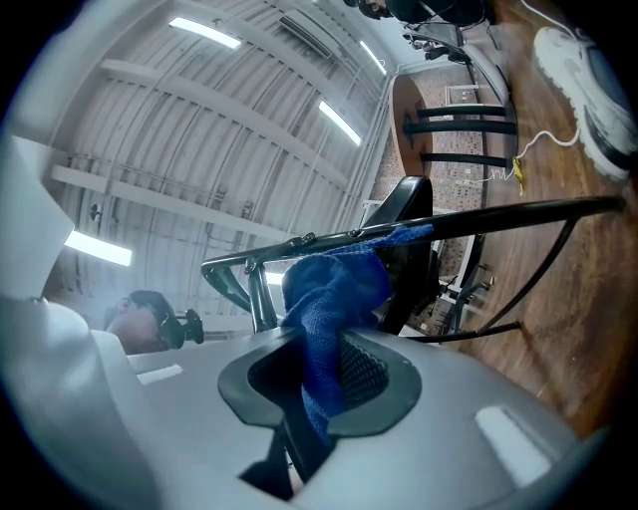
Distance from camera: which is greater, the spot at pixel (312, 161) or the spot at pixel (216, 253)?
spot at pixel (312, 161)

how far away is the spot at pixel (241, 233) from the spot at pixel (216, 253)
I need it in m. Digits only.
0.56

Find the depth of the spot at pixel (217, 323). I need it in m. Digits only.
2.45

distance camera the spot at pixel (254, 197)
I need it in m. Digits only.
2.42

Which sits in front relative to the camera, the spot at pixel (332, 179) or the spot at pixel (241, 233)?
spot at pixel (241, 233)

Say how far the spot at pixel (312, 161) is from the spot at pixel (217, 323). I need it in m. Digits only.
3.73

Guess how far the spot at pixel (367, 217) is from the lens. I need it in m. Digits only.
2.68

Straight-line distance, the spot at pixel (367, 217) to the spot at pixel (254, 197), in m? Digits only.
2.05

